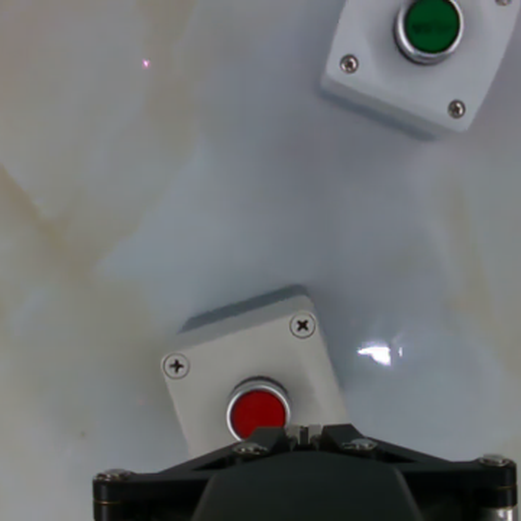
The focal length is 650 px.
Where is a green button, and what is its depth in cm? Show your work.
Pixel: (427, 28)
Edges: (405, 26), (459, 26)
Span in the image = 459 − 405 = 54 px
Actual span ≈ 2.3 cm
Depth = focal length × actual span / span in the image = 650 × 2.3 / 54 = 27.7 cm
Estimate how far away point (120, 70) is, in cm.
35.9
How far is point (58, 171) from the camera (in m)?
0.36
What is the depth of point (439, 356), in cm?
39.0
